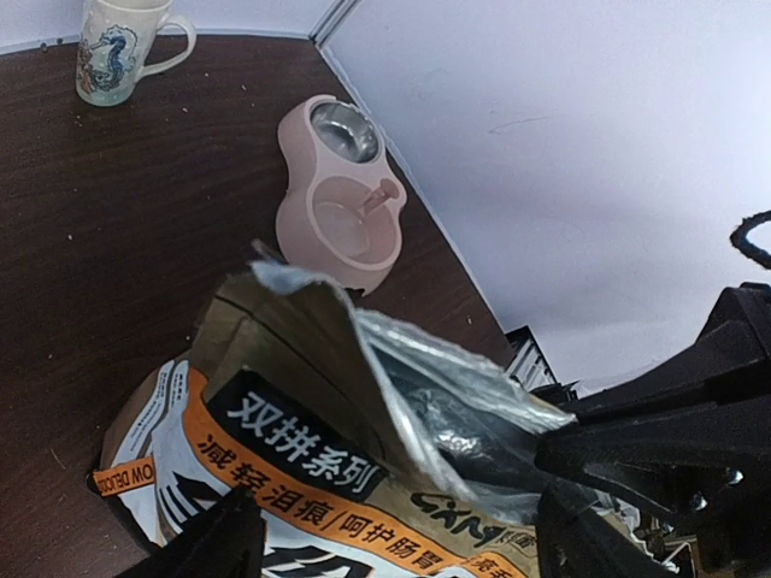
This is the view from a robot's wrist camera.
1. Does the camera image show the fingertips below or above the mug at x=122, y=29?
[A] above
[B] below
B
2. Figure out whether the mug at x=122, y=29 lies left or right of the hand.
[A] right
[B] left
B
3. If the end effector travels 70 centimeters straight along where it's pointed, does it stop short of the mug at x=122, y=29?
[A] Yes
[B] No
B
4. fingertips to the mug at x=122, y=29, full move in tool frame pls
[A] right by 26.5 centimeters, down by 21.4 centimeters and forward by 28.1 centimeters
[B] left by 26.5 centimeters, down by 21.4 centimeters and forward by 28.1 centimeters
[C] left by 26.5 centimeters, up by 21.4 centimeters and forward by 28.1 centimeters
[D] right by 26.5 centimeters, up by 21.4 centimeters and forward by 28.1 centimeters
C
